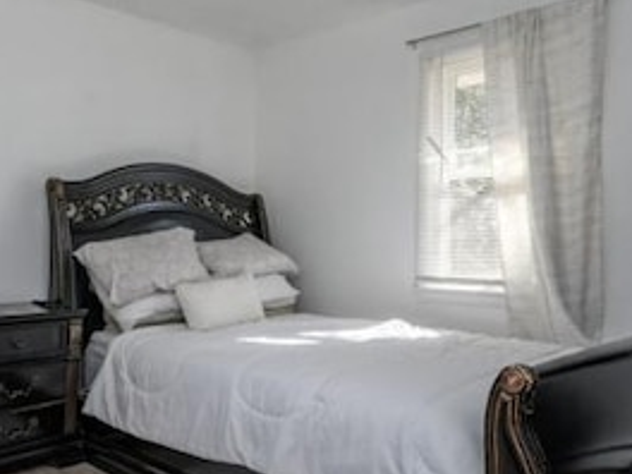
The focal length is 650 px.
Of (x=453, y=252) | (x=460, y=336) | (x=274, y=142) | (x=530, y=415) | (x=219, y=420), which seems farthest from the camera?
(x=274, y=142)

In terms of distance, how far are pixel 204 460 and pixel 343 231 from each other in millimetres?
2091

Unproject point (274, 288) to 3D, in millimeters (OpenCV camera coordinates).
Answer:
(-270, 303, 3789)

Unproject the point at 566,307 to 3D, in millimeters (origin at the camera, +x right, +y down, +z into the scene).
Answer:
(1143, 344, 3371)

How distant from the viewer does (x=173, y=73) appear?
4194 millimetres

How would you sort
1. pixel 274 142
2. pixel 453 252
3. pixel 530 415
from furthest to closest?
pixel 274 142, pixel 453 252, pixel 530 415

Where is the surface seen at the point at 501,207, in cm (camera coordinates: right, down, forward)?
(89, -14, 353)

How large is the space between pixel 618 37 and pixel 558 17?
28cm

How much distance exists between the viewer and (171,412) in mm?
2564

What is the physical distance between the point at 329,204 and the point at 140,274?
1510mm

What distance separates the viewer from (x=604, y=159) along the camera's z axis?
3388 mm

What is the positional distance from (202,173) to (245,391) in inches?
85.3

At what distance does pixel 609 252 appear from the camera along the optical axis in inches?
132

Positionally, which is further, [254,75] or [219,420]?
[254,75]

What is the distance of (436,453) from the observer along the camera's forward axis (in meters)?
1.82

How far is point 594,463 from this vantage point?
2.12 meters

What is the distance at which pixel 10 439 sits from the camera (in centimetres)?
275

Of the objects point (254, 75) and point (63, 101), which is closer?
point (63, 101)

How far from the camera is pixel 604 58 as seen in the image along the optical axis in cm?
338

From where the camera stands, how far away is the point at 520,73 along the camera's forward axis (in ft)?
11.5

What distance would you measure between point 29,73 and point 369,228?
7.22 ft

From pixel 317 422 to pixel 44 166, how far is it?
2.26 metres

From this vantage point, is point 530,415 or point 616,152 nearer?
point 530,415
